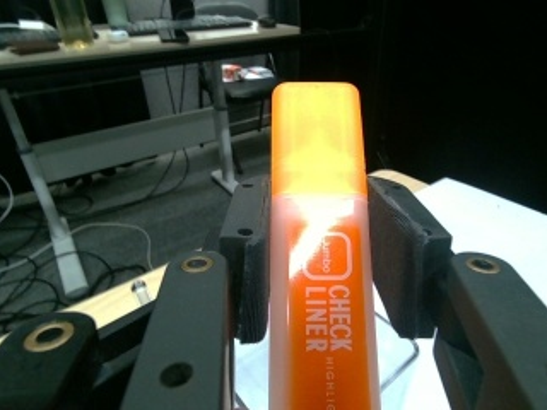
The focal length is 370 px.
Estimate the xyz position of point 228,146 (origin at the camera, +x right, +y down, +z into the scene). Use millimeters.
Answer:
(-212, -280, 1777)

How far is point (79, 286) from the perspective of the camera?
4.220ft

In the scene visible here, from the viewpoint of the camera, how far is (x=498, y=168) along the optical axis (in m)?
0.959

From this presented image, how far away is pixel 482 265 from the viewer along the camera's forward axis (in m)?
0.071

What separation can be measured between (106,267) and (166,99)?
97.4 cm

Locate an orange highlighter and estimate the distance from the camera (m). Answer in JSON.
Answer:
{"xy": [318, 248], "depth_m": 0.087}

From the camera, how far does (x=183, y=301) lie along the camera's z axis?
62 mm

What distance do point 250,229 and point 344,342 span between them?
0.032 metres

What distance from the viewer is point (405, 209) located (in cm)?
8.5

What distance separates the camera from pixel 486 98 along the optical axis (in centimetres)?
94.0

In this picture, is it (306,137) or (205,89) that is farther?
(205,89)

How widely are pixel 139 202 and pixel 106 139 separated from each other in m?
0.413

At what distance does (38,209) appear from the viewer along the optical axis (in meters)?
1.737

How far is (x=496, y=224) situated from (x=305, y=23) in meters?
1.002

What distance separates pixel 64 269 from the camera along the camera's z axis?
1.360 m

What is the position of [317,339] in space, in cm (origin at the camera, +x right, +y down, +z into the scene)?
(0.9, 2.9, 7.9)

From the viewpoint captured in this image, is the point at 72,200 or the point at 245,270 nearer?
the point at 245,270
